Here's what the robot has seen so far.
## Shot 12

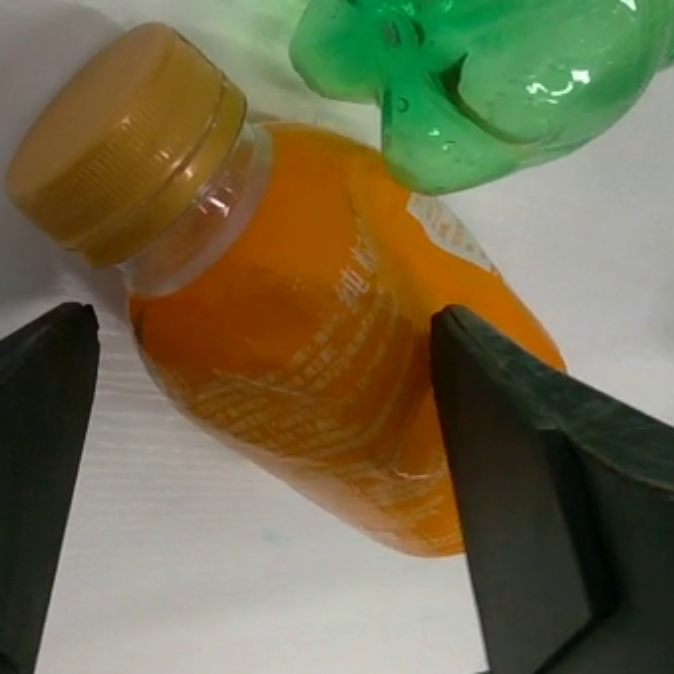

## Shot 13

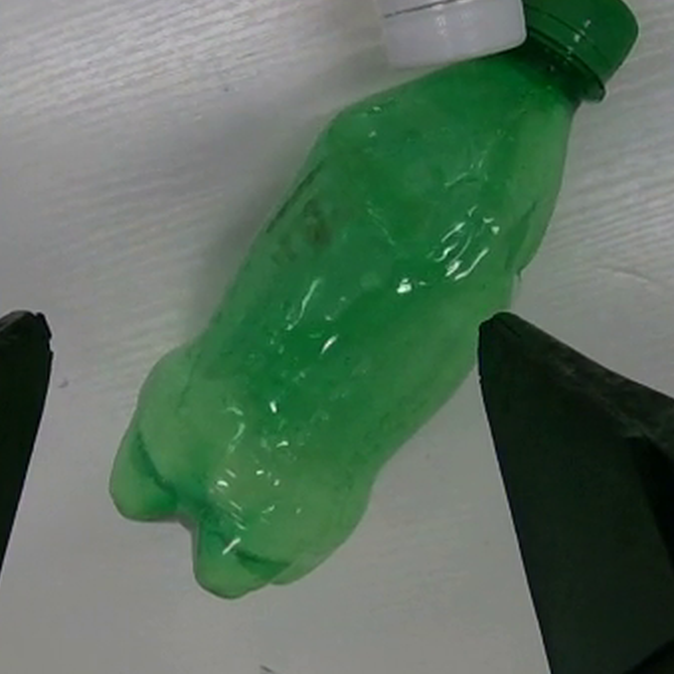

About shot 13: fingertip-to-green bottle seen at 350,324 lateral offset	Right by 0.7 inches.
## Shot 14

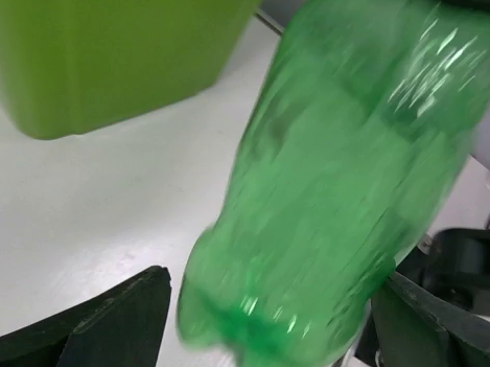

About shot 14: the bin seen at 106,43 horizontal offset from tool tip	Left by 5.2 inches.
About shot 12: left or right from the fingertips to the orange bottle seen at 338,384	Right.
